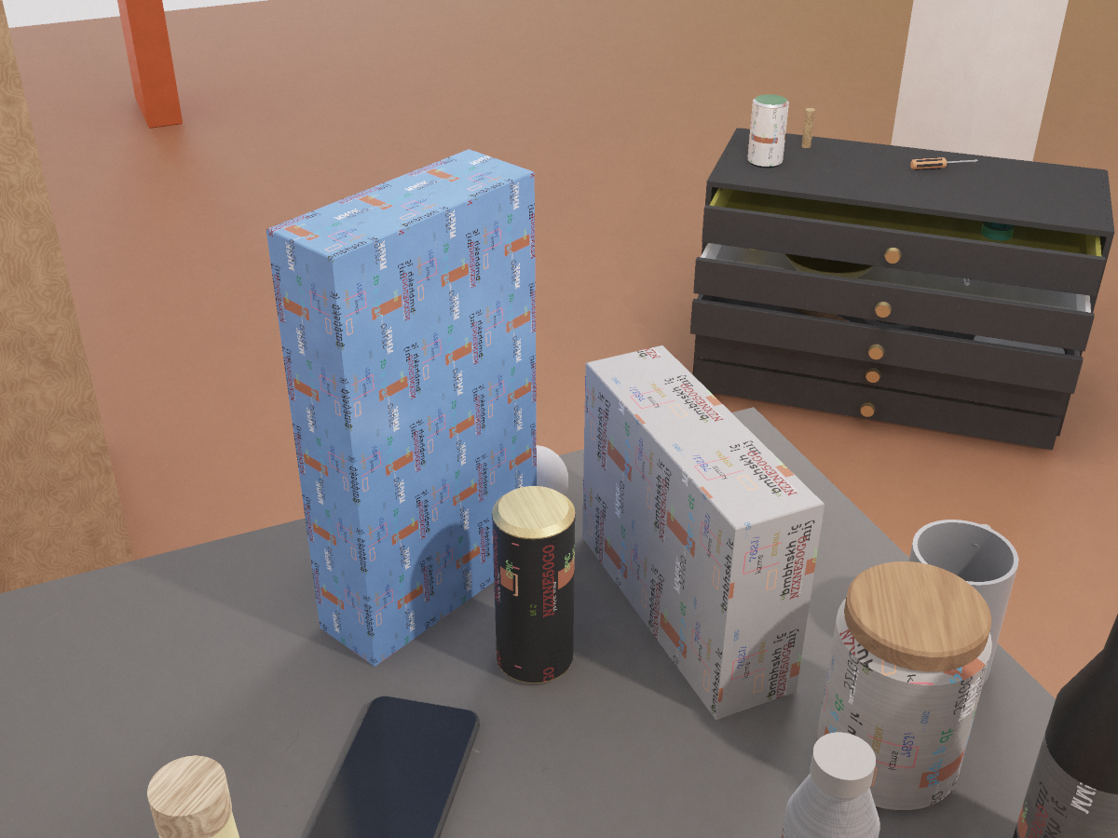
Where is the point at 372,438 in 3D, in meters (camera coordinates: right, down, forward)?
(-0.116, 0.012, 0.781)

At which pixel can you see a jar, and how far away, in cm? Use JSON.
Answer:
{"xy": [908, 677], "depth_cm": 70.8}

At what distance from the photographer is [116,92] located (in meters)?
3.95

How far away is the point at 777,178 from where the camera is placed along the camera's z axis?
7.649 ft

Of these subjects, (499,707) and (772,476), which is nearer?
(772,476)

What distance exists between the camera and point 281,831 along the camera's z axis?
0.76 meters

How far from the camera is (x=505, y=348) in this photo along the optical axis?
850 mm

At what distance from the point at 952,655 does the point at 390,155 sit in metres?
3.04

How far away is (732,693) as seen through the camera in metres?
0.82

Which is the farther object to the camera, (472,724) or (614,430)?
(614,430)

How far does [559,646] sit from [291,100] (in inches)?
132.43

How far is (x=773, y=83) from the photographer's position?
4.05 meters

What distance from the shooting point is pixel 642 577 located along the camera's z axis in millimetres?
894

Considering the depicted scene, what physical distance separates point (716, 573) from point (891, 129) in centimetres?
319.7

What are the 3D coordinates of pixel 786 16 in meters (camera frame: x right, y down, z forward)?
(0.844, -1.493, 4.677)

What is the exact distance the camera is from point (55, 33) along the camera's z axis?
14.629ft

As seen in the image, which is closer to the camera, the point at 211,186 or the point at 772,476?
the point at 772,476

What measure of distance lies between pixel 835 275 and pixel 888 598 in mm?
1612
